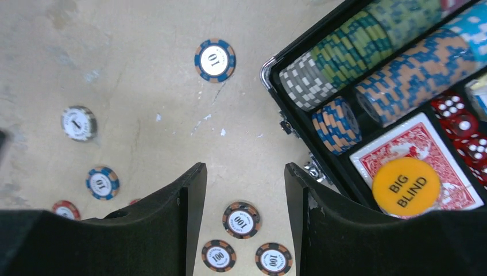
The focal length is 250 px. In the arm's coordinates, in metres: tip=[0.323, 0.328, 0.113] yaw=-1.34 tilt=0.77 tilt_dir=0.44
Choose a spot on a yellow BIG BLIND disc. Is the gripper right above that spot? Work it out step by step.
Yellow BIG BLIND disc: at (406, 187)
Spot straight below the gripper: (266, 143)
Gap right in the image: about 0.116 m
Gap up in the image: about -0.026 m
Image right, in the arm's axes = (cos(yaw), sin(yaw)) = (cos(-1.34), sin(-1.34)) = (0.229, -0.973)
Image up, in the arm's axes = (-sin(yaw), cos(yaw)) = (0.973, 0.229)
Move = gap right * image right + gap up * image up = 0.116 * (0.229, -0.973) + (-0.026) * (0.973, 0.229) = (0.001, -0.119) m
Target = tip + move = (0.323, 0.328) + (0.001, -0.119) = (0.324, 0.209) m
Distance to move = sqrt(0.001^2 + (-0.119)^2) = 0.119 m
Lined up (within 0.02 m)? 0.119 >= 0.02, so no
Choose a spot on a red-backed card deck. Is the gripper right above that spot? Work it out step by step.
Red-backed card deck: at (425, 141)
Spot straight below the gripper: (266, 143)
Gap right in the image: about 0.130 m
Gap up in the image: about 0.010 m
Image right, in the arm's axes = (cos(yaw), sin(yaw)) = (cos(-1.34), sin(-1.34)) = (0.229, -0.973)
Image up, in the arm's axes = (-sin(yaw), cos(yaw)) = (0.973, 0.229)
Move = gap right * image right + gap up * image up = 0.130 * (0.229, -0.973) + 0.010 * (0.973, 0.229) = (0.040, -0.124) m
Target = tip + move = (0.323, 0.328) + (0.040, -0.124) = (0.363, 0.204) m
Distance to move = sqrt(0.040^2 + (-0.124)^2) = 0.130 m
Lined up (within 0.02 m)? 0.130 >= 0.02, so no
